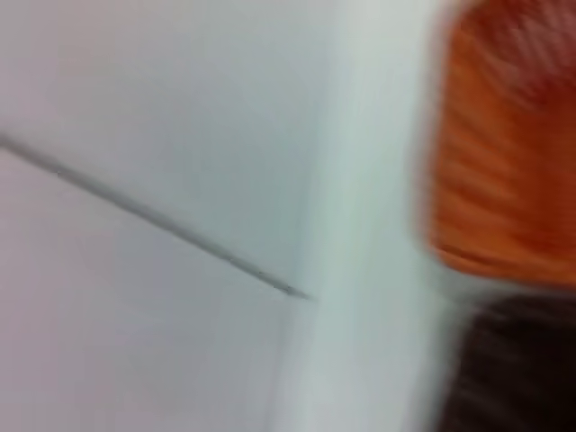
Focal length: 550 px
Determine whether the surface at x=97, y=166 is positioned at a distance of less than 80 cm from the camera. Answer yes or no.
Yes
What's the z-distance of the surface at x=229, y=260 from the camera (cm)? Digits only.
45.4
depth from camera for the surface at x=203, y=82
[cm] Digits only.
43.8
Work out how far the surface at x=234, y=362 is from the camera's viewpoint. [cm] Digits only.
45.6
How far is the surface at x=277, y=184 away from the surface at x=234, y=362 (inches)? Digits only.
6.3
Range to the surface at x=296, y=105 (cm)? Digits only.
51.2
